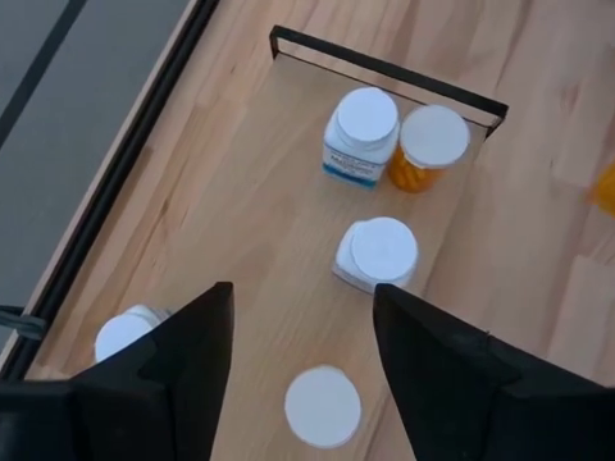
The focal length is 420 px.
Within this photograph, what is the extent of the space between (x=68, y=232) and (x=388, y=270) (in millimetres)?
412

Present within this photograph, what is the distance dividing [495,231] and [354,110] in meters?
0.295

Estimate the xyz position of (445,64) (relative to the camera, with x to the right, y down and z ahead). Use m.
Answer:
(0.174, -0.211, 0.542)

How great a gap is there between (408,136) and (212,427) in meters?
0.247

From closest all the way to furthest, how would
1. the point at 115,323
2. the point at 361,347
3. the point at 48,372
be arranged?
1. the point at 115,323
2. the point at 361,347
3. the point at 48,372

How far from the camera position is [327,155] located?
320 mm

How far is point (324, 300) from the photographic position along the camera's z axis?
0.327m

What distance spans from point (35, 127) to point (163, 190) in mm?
1294

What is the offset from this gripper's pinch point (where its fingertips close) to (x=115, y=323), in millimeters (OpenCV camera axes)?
(-117, 37, 133)

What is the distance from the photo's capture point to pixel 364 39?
55.3cm

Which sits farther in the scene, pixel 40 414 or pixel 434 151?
pixel 434 151

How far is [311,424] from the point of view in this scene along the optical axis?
0.788ft

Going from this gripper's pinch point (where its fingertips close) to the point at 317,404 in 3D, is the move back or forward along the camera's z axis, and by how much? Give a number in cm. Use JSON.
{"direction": "forward", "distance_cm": 13.4}

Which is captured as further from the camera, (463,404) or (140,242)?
(140,242)

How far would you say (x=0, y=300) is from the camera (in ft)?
4.277

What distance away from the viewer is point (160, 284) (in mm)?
331

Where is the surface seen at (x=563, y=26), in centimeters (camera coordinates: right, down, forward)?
(32.3, -26.0, 55.3)

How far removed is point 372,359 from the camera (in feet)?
1.037

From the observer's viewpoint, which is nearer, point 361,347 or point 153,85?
point 361,347

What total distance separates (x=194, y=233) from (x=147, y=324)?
4.37 inches

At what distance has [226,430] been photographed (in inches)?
11.99

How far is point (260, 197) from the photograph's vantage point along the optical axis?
1.140ft

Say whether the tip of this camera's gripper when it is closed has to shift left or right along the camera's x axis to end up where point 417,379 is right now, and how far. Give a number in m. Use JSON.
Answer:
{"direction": "right", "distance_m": 0.021}

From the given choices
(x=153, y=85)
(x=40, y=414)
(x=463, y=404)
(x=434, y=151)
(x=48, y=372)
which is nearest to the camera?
(x=40, y=414)

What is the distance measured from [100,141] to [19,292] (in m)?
0.587

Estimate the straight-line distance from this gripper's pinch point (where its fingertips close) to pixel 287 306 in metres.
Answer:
0.220

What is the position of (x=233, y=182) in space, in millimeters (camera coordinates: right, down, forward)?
(-63, -41, 351)
